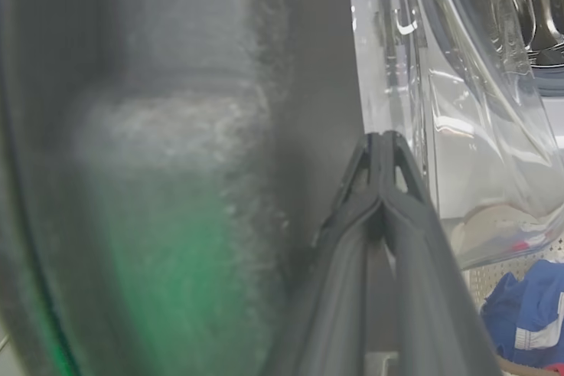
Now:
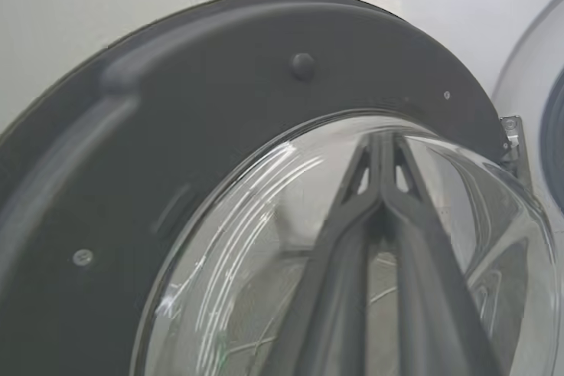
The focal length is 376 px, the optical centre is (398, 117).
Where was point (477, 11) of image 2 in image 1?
out of view
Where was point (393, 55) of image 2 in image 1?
out of view
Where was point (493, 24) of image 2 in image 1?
out of view
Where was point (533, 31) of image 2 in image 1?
out of view
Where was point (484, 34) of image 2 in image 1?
out of view
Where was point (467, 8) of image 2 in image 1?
out of view
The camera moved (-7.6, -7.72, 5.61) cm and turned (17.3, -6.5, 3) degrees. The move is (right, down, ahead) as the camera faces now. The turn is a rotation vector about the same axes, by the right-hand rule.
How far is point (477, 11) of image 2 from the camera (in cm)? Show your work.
Same point in image 1: out of view, so can't triangulate
Depth by eye ≈ 42.3 cm
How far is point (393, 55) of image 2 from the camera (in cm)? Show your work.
Same point in image 1: out of view, so can't triangulate
Depth by eye ≈ 28.6 cm
